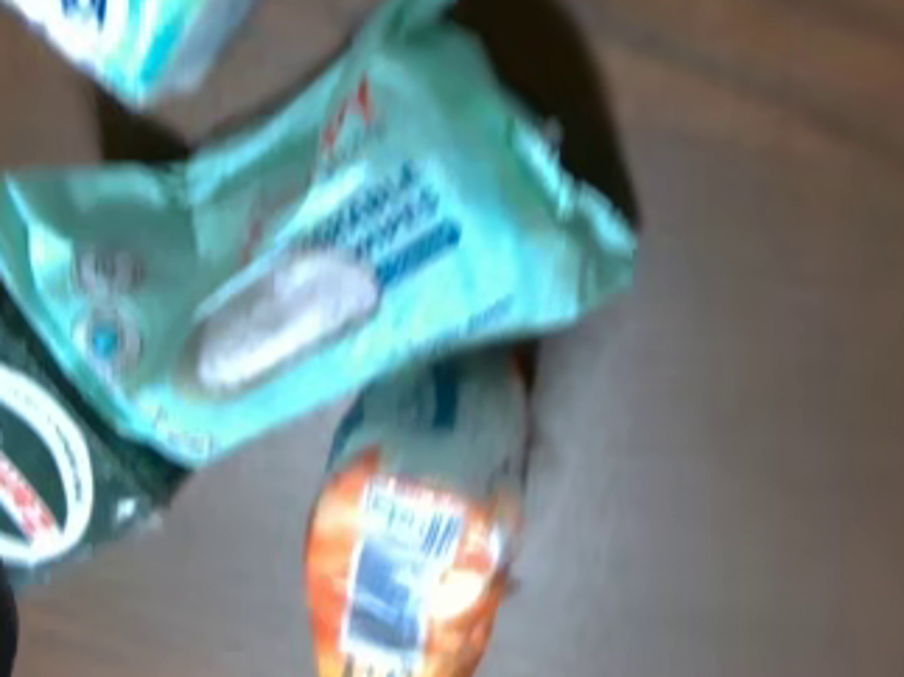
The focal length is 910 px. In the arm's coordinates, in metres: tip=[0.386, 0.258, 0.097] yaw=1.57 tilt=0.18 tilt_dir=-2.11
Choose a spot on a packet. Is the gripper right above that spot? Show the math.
Packet: pixel (376, 236)
Spot straight below the gripper: (511, 313)
Error right in the image ≈ -0.023 m
Error up in the image ≈ 0.016 m
Image right, in the arm's axes = (cos(yaw), sin(yaw)) = (cos(1.57), sin(1.57)) = (0.001, 1.000)
Image up, in the arm's axes = (-sin(yaw), cos(yaw)) = (-1.000, 0.001)
Move = error right · image right + error up · image up = -0.023 · (0.001, 1.000) + 0.016 · (-1.000, 0.001) = (-0.016, -0.023) m
Target = tip + move = (0.386, 0.258) + (-0.016, -0.023) = (0.370, 0.235) m
Distance to move = √((-0.016)² + (-0.023)²) = 0.028 m
Lined up (within 0.02 m)? 0.028 ≥ 0.02, so no
